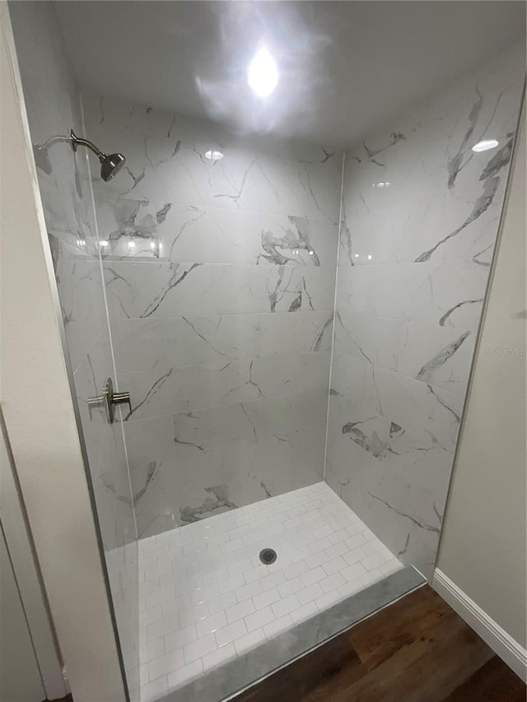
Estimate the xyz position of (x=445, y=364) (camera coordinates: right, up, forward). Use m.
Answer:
(0.78, -0.06, 1.17)

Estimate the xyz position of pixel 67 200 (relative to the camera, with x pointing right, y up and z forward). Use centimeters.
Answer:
(-52, 40, 73)

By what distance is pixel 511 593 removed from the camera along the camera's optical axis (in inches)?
40.2

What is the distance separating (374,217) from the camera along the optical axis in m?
1.44

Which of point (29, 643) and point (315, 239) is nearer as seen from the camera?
point (29, 643)

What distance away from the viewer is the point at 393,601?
4.18 feet

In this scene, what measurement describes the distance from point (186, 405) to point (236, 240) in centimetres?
94

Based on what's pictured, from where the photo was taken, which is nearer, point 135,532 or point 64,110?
point 64,110

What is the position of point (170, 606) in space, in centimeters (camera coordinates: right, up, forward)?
(-43, -119, 127)

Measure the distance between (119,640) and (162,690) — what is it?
0.47m

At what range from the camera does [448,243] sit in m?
1.12

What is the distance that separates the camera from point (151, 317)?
137 centimetres

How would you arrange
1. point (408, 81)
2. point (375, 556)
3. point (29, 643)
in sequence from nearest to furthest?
point (29, 643), point (408, 81), point (375, 556)

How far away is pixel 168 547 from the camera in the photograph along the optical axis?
157 cm

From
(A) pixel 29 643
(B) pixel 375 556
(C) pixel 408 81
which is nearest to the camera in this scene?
(A) pixel 29 643

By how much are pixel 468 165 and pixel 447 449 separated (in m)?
1.14

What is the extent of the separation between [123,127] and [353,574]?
2.39 metres

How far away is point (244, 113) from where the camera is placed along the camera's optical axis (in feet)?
4.08

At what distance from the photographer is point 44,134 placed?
1.88 ft

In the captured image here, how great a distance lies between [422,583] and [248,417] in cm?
119

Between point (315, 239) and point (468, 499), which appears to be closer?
point (468, 499)

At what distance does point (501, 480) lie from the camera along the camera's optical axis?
1017 millimetres

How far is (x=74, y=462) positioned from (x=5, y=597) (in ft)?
1.57
